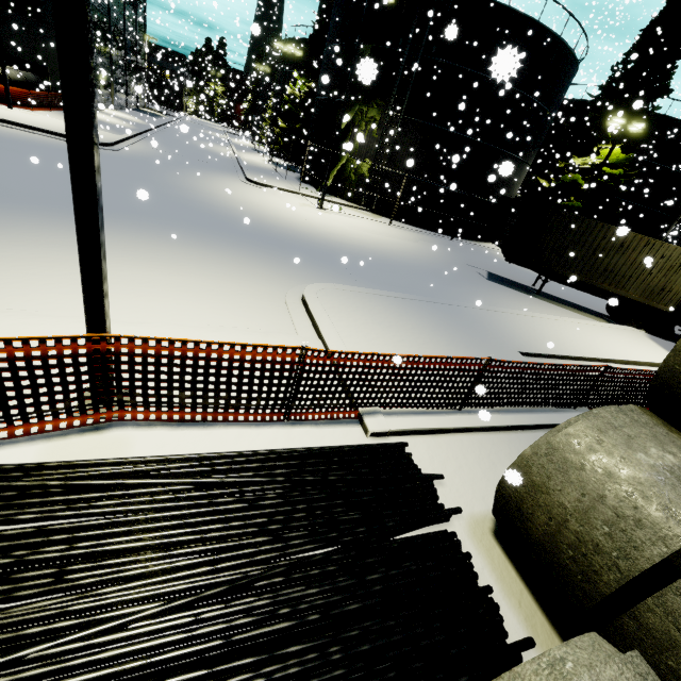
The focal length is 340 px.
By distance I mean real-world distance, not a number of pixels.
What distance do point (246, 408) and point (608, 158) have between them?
31438 mm

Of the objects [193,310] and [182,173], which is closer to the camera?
[193,310]

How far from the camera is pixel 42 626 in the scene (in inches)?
91.4

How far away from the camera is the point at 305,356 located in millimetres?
4203

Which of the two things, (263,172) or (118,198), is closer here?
(118,198)

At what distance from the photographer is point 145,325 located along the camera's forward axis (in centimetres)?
578

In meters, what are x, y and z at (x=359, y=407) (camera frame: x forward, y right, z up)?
(5.06, 0.28, -0.99)

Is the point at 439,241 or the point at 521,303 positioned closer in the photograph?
the point at 521,303

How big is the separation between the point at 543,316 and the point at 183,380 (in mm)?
12530

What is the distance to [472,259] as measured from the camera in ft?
66.4

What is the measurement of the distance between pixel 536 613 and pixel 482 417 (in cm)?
204

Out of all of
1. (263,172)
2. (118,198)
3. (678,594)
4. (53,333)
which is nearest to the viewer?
(678,594)

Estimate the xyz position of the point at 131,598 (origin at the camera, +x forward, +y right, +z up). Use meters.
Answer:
(2.58, -1.58, -1.95)

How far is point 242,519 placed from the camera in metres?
3.28

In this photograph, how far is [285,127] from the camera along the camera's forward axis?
3591 cm

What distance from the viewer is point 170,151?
2408cm

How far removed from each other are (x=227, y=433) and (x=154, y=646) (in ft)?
7.00

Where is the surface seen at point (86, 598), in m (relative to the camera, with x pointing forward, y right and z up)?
(2.54, -1.89, -1.92)

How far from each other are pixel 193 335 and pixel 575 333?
477 inches

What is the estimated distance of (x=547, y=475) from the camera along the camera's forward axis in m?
3.24

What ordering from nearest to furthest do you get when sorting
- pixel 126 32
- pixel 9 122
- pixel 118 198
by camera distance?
pixel 118 198, pixel 9 122, pixel 126 32

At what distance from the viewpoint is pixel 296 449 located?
423 cm

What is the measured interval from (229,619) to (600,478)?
3.25m
